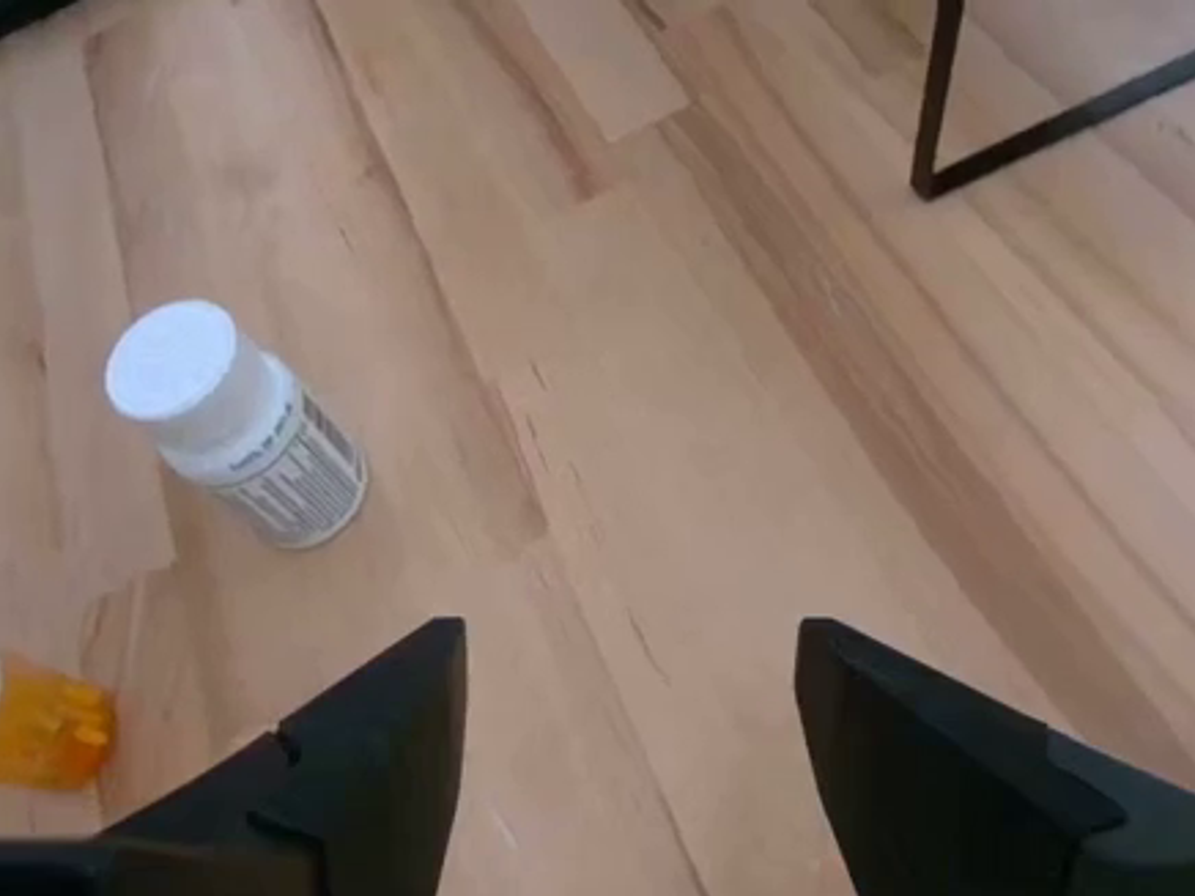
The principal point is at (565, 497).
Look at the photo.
**What translation vector, in inches, points from the camera to the white bottle? Axes: x right, y down, z forward.**
-3.8, -0.8, 11.0

